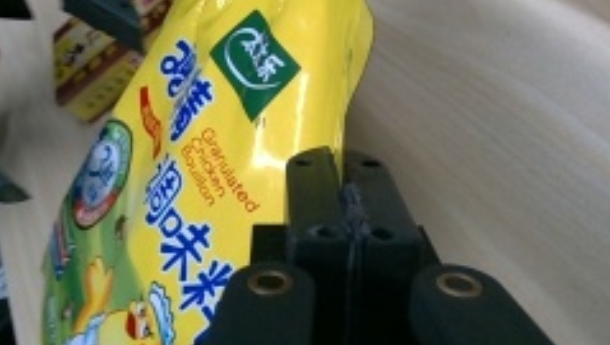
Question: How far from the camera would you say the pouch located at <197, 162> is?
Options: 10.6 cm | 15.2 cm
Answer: 15.2 cm

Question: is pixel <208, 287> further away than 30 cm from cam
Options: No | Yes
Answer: No

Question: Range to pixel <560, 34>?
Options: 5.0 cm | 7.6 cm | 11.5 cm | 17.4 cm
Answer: 17.4 cm

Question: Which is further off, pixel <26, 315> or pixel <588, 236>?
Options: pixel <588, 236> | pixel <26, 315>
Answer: pixel <26, 315>

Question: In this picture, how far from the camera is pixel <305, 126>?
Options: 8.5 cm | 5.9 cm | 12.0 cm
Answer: 12.0 cm

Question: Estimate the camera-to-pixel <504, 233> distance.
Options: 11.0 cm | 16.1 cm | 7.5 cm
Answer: 16.1 cm

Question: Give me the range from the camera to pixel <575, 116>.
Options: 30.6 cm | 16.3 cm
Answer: 16.3 cm

